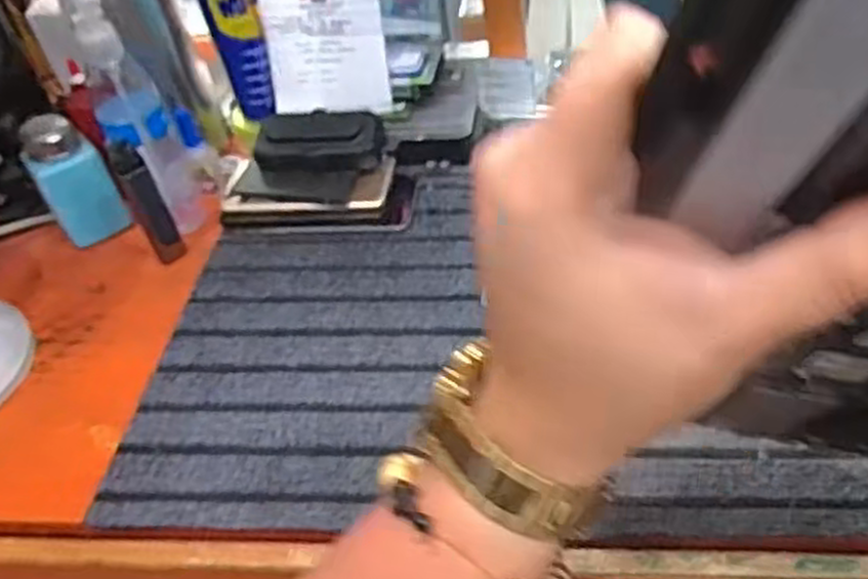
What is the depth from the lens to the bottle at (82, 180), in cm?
67.4
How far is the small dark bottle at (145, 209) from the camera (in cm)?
64.7
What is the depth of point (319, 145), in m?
0.660
